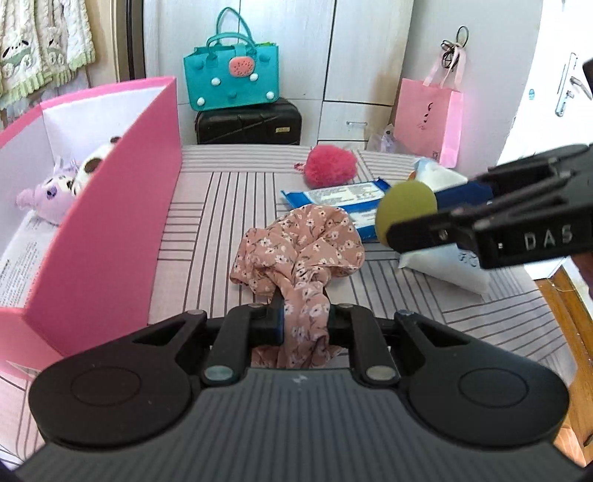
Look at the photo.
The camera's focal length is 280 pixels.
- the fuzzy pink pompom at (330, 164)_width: 5.9 cm
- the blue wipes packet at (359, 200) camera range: 28.1 cm
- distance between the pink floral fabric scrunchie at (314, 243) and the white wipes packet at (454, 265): 13.5 cm
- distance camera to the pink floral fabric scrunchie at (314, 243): 16.6 cm
